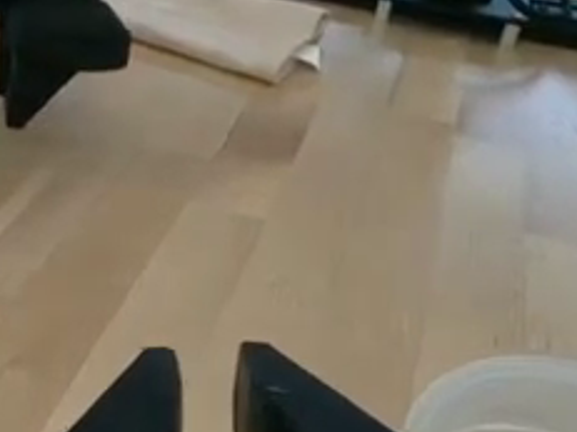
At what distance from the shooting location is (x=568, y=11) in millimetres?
790

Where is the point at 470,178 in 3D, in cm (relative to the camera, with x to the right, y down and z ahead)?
(11.3, -2.4, 56.0)

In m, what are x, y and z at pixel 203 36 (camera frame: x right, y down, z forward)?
(-0.071, -0.145, 0.658)

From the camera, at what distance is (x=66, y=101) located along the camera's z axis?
1.838 feet

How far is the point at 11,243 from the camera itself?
419mm

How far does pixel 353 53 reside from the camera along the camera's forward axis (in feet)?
2.305

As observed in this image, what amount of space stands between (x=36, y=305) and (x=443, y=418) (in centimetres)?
20.8

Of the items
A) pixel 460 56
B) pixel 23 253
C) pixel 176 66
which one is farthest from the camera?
pixel 460 56

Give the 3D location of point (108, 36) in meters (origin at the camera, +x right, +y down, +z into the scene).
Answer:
(-0.105, -0.105, 0.465)

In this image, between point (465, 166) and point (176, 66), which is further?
point (176, 66)

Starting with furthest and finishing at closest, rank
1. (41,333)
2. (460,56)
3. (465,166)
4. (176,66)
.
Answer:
(460,56) → (176,66) → (465,166) → (41,333)

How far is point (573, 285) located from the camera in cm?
47.9

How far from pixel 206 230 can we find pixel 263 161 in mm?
92

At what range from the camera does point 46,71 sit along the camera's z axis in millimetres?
466

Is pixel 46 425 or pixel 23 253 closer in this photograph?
pixel 46 425

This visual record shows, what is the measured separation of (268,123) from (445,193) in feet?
0.421

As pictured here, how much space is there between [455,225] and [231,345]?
0.183m

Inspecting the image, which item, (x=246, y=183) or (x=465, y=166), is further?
(x=465, y=166)

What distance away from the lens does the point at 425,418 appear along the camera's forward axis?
258mm

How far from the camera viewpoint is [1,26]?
476 mm

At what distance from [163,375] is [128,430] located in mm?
18

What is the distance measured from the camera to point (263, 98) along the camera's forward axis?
2.006 feet
